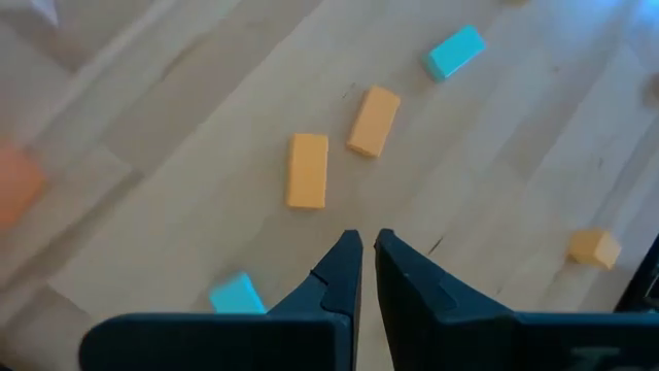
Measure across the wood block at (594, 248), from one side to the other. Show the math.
Real span ~ 4.0 cm
Edge pixels: (591, 264), (598, 229)
Span in pixels = sqrt((598 - 591)**2 + (264 - 229)**2) = 36 px
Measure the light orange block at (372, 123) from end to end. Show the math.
Real span ~ 6.7 cm
Edge pixels: (361, 154), (385, 90)
Span in pixels = sqrt((385 - 361)**2 + (154 - 90)**2) = 68 px
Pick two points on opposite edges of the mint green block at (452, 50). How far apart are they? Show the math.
Real span ~ 3.0 cm
Edge pixels: (445, 41), (463, 64)
Span in pixels = sqrt((463 - 445)**2 + (64 - 41)**2) = 29 px
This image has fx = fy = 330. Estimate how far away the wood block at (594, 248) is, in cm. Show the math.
Distance from the camera = focal length * real span / span in pixels = 330 * 4.0 / 36 = 36.7 cm
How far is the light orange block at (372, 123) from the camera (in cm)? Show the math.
Distance from the camera = focal length * real span / span in pixels = 330 * 6.7 / 68 = 32.5 cm
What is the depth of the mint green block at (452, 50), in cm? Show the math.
Distance from the camera = focal length * real span / span in pixels = 330 * 3.0 / 29 = 34.1 cm
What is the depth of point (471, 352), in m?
0.04
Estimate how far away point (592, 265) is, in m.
0.40
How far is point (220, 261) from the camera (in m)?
0.28
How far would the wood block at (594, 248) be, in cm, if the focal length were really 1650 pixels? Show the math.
Distance from the camera = focal length * real span / span in pixels = 1650 * 4.0 / 36 = 183.3 cm
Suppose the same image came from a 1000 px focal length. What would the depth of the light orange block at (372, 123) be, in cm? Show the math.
Distance from the camera = focal length * real span / span in pixels = 1000 * 6.7 / 68 = 98.5 cm
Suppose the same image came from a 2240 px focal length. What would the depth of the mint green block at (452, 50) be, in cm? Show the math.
Distance from the camera = focal length * real span / span in pixels = 2240 * 3.0 / 29 = 231.7 cm
